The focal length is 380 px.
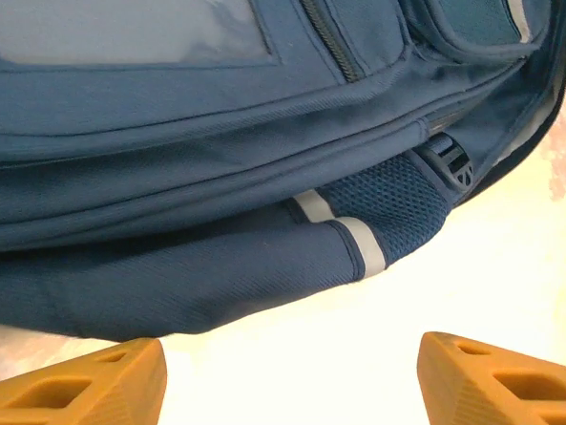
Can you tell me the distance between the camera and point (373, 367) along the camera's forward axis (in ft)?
0.664

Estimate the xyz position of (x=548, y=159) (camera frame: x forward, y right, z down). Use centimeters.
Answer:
(34.2, 24.6, -4.9)

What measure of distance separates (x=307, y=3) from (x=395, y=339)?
17.8 centimetres

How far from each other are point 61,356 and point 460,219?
0.804 ft

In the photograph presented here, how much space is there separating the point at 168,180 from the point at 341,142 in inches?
2.26

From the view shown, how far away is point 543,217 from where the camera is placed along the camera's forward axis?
1.061 ft

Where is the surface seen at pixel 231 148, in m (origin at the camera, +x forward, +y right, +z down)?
(0.105, -0.014, -0.018)

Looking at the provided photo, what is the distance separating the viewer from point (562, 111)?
1.215ft

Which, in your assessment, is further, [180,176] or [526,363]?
[180,176]

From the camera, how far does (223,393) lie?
0.158m

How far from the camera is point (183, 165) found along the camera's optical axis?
9.9cm

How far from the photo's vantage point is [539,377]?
69mm

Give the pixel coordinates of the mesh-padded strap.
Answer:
(388, 212)

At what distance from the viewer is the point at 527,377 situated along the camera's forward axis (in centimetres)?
7.0

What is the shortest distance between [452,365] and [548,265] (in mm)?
309

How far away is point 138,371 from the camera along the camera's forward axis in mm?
80

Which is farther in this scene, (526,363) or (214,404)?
(214,404)

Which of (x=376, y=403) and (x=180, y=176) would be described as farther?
(x=376, y=403)
